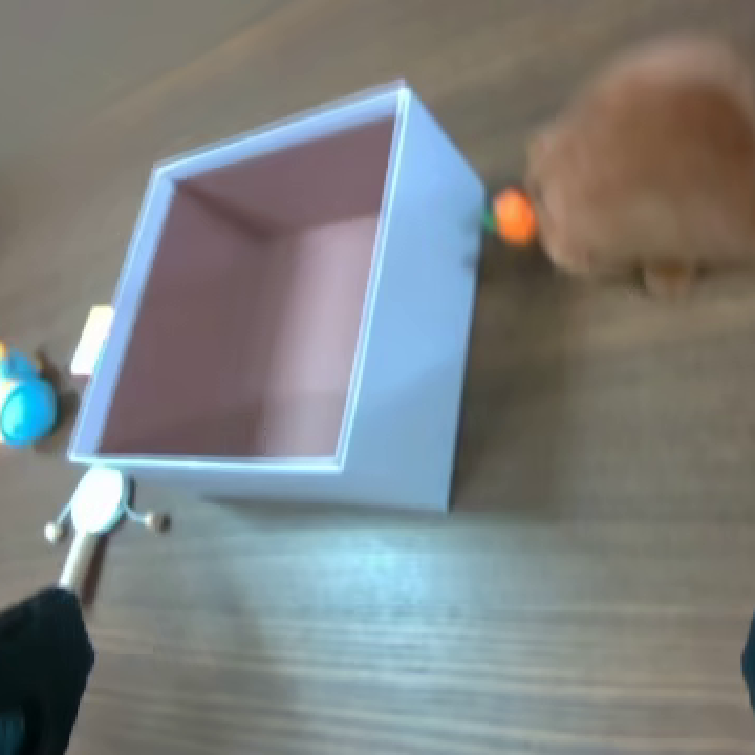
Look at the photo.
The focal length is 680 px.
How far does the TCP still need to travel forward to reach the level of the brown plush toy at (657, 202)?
20.7 centimetres.
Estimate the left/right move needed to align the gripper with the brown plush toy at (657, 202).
9.6 centimetres right.
